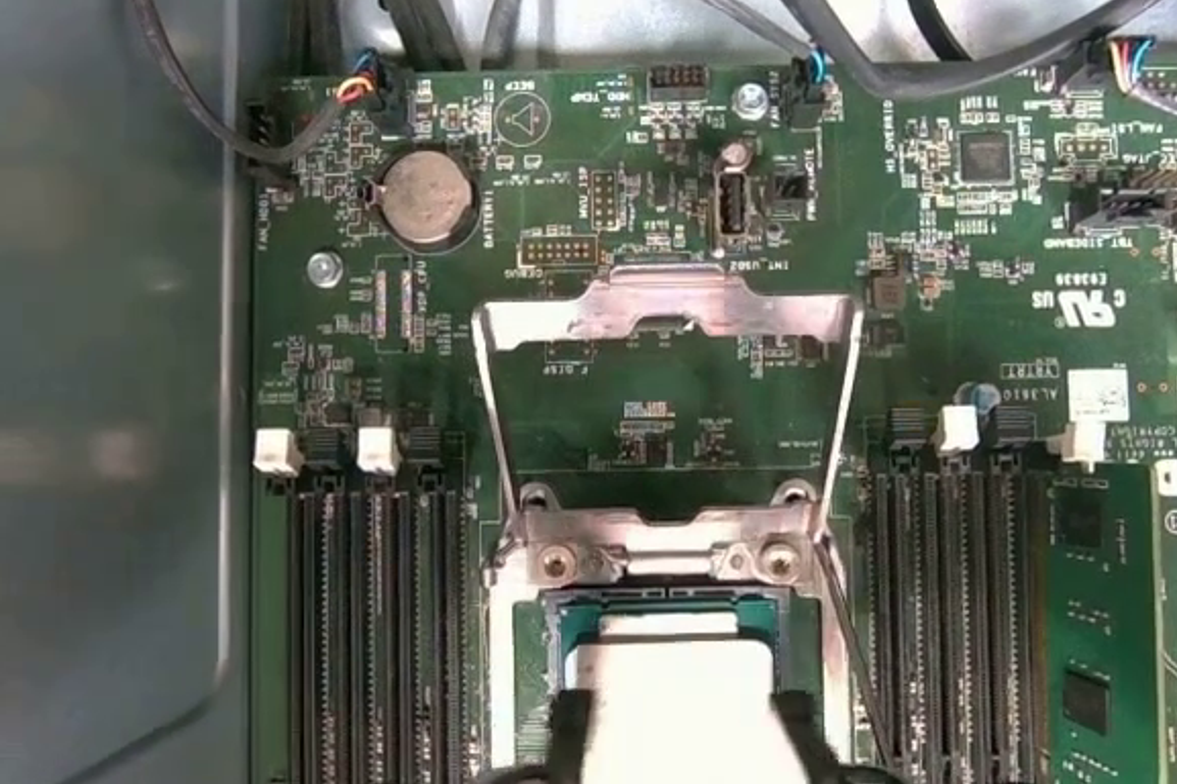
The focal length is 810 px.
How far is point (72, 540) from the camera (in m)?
0.13
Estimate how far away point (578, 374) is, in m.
0.18
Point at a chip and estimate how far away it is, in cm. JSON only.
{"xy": [984, 150], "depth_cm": 17.7}
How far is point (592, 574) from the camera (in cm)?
16.5
